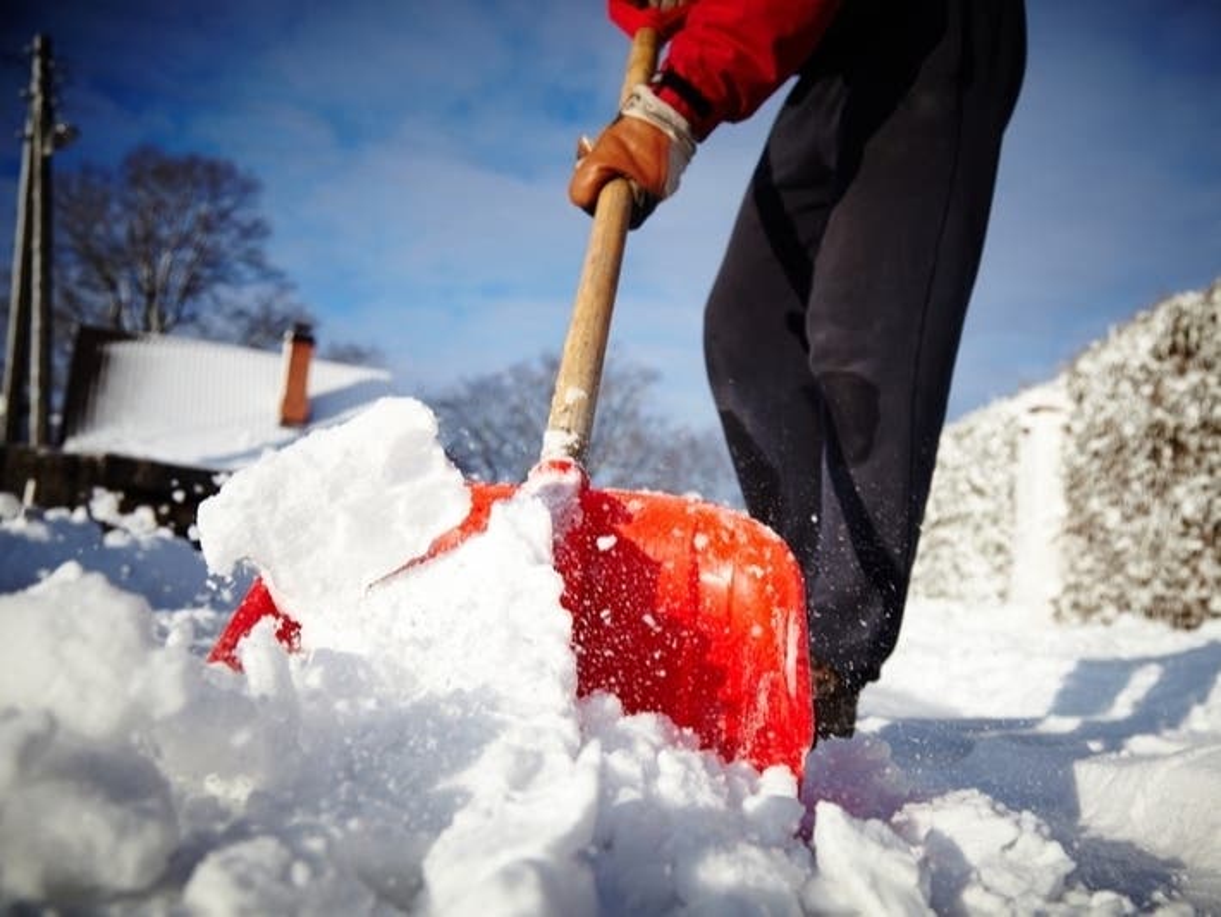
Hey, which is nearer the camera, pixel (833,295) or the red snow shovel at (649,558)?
red snow shovel at (649,558)

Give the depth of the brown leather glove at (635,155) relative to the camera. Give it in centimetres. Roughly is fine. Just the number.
104

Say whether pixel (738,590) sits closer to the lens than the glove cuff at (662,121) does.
yes

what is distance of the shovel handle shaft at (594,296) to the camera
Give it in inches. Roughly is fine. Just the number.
39

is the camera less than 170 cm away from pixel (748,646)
yes

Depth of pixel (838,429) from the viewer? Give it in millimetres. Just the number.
1083

